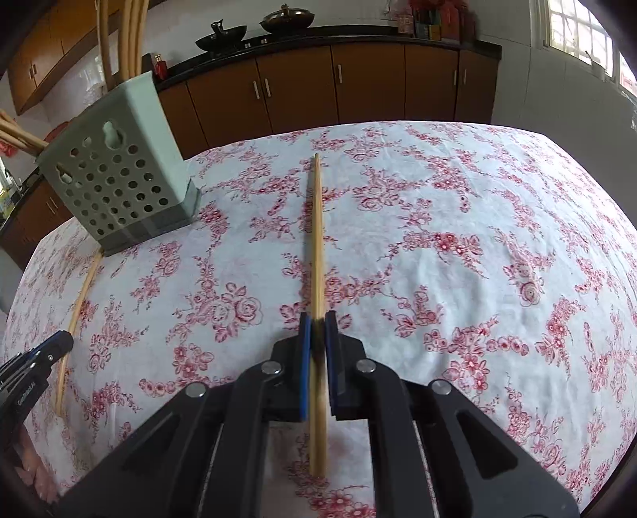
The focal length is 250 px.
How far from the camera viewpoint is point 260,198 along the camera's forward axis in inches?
8.38

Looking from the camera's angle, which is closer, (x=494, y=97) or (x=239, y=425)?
(x=239, y=425)

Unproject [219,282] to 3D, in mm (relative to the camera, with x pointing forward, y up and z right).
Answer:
(158, -15, -67)

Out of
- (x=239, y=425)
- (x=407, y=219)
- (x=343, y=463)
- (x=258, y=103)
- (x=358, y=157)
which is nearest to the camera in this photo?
(x=239, y=425)

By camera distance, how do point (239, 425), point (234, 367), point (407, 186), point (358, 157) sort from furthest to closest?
1. point (358, 157)
2. point (407, 186)
3. point (234, 367)
4. point (239, 425)

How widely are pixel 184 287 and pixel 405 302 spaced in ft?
0.49

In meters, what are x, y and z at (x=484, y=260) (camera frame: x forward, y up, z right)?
(0.143, 0.000, 0.117)

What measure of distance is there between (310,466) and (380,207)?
179 millimetres

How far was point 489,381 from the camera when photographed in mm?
95

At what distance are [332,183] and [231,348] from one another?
161 mm

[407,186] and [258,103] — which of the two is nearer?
[407,186]

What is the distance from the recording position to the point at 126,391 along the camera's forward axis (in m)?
0.11

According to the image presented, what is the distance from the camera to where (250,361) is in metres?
0.12

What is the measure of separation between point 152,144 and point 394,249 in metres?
0.20

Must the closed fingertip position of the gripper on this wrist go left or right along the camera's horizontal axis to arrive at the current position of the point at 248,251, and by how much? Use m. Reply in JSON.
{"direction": "left", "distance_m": 0.051}

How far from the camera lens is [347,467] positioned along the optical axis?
3.26 inches

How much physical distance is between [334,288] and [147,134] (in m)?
0.18

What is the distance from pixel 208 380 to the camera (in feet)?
0.38

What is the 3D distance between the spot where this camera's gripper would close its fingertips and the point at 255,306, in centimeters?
4.2

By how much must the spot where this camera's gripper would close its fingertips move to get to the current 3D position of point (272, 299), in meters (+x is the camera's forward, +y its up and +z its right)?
(0.017, 0.012, -0.028)

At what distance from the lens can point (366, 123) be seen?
30.3cm

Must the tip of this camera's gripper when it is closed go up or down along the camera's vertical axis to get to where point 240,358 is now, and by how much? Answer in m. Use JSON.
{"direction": "down", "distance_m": 0.018}

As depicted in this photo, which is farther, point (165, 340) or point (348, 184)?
point (348, 184)

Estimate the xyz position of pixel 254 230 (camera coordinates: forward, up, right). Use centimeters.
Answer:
(18.7, 2.4, -4.9)

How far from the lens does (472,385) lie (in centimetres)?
9.6

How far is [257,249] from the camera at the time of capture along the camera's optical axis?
0.17 metres
